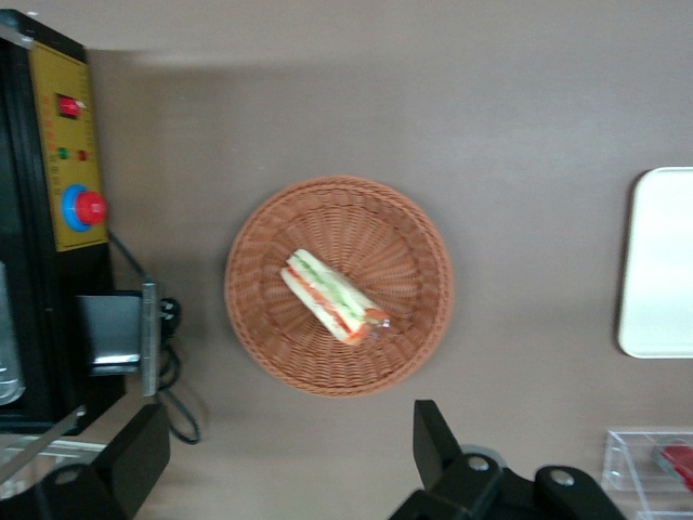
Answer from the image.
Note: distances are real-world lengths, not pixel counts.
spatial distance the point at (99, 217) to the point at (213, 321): 205 mm
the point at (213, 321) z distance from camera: 610 mm
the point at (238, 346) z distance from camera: 617 mm
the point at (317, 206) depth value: 561 mm
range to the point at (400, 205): 522 mm
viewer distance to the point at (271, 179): 568 mm
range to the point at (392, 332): 593 mm
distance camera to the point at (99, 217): 549 mm
